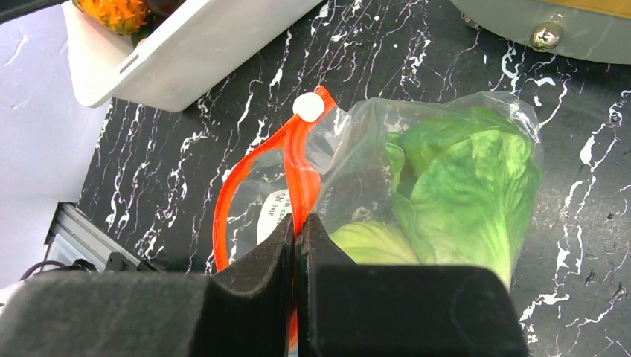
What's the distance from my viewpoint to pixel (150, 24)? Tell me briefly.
Measured from the camera, pixel (150, 24) is 0.506 m away.

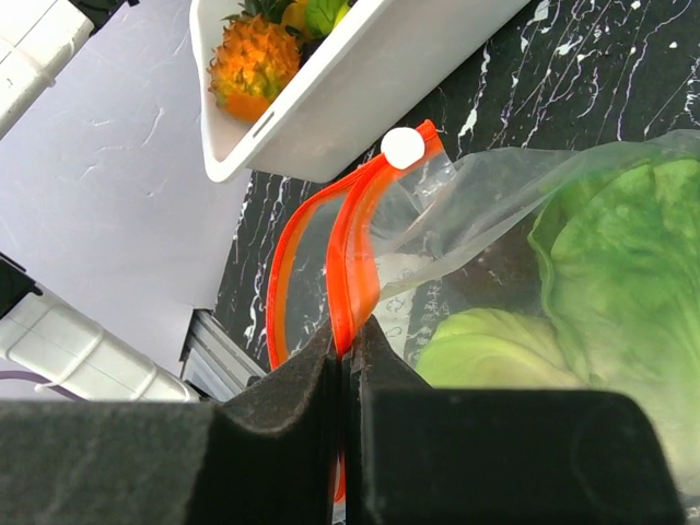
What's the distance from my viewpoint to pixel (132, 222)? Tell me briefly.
Measured from the camera, pixel (132, 222) is 0.695 m away.

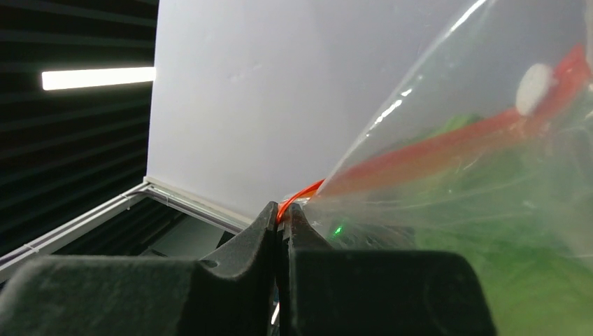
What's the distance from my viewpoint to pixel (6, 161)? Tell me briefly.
Measured from the camera, pixel (6, 161) is 1.789 m away.

